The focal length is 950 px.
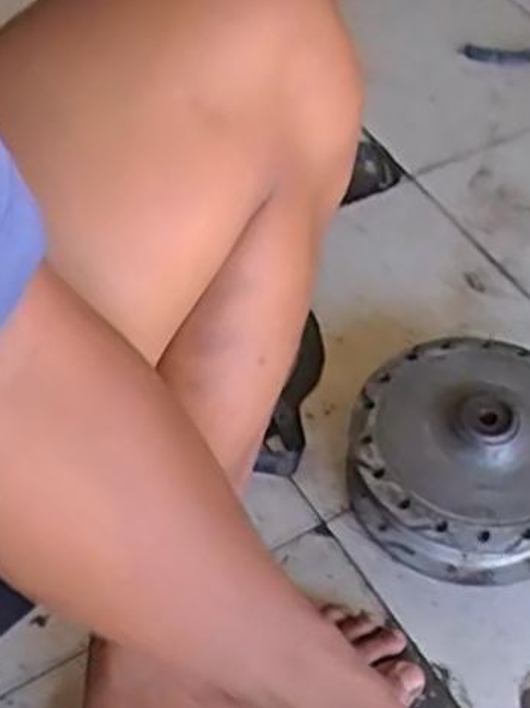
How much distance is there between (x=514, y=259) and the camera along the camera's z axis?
91.6cm

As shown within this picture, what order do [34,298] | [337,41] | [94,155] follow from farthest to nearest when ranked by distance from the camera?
1. [337,41]
2. [94,155]
3. [34,298]

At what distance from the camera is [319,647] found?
1.313 ft

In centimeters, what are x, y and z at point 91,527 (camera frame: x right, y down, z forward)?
(-6.6, 6.7, 36.3)

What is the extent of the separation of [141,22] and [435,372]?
1.357 ft

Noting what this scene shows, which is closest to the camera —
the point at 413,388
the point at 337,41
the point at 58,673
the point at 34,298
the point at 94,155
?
the point at 34,298

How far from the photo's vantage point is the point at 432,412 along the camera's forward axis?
0.713 m

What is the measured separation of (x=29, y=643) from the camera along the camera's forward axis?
674 millimetres

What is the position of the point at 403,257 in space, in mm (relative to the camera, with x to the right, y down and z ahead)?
(133, -91, 924)

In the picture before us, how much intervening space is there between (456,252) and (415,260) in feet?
0.134

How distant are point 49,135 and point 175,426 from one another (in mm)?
121

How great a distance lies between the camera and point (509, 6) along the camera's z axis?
1184mm

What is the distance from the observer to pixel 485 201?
959mm

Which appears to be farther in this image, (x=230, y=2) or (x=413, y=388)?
(x=413, y=388)

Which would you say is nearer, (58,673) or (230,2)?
(230,2)

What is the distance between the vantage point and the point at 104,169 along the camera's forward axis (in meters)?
0.393

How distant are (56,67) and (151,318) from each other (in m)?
0.102

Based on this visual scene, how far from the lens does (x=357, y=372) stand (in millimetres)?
825

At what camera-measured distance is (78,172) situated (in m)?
0.392

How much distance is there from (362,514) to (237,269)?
347 mm

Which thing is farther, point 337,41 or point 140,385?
point 337,41

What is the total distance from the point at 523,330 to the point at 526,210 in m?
0.147

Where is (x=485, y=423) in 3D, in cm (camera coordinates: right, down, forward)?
(16.2, 5.0, 68.8)
